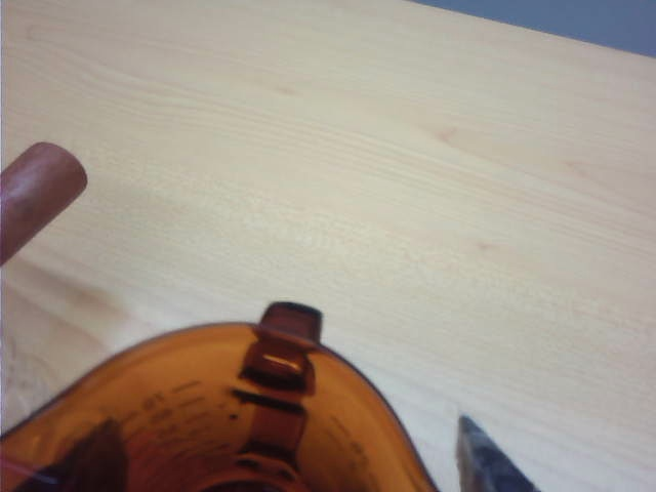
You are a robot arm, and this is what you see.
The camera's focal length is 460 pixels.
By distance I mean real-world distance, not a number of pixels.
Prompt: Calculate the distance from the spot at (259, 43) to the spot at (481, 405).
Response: 26.0 cm

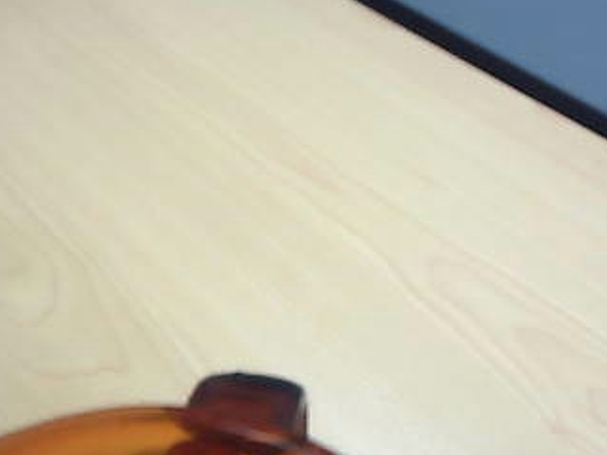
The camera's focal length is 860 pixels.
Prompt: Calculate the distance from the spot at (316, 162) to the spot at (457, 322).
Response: 15.7 cm

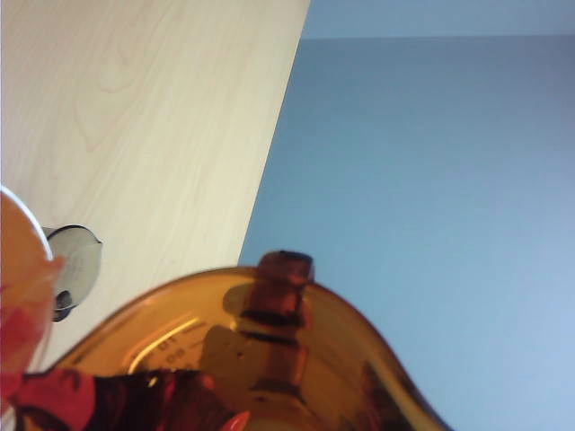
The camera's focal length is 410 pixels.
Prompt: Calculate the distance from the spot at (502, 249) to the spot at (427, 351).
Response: 42.3 cm

